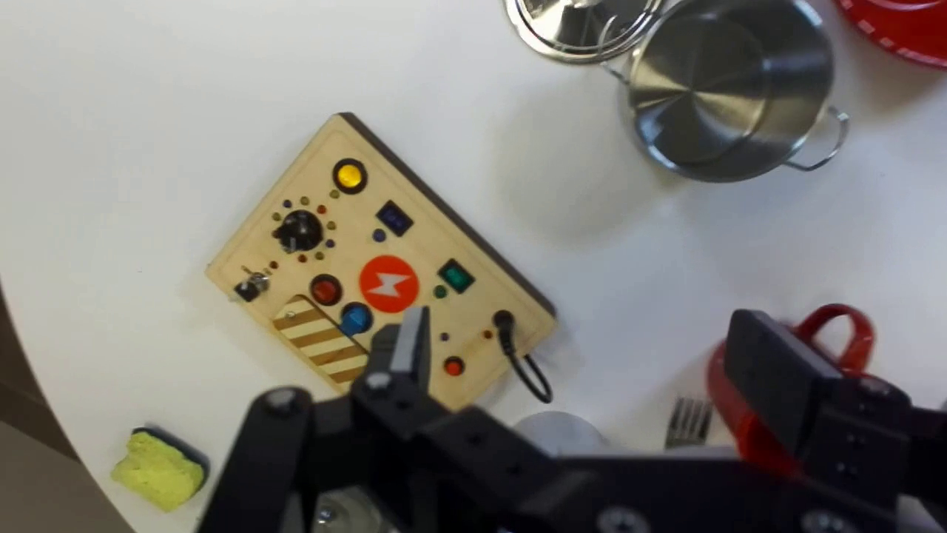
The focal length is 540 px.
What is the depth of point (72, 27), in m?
0.368
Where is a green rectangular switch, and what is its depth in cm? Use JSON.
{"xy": [455, 275], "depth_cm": 34.7}
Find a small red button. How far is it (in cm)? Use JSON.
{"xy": [453, 366], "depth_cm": 36.4}
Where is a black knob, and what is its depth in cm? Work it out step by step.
Pixel: (301, 231)
Endpoints: (283, 249), (316, 216)
Apparent size = √((316 − 283)² + (249 − 216)²) = 47 px
Actual size ≈ 3.1 cm
Depth = focal length × actual size / apparent size = 540 × 3.1 / 47 = 35.6 cm
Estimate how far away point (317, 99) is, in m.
0.359
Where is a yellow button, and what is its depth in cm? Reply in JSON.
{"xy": [349, 175], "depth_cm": 33.8}
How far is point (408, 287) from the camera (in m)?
0.353
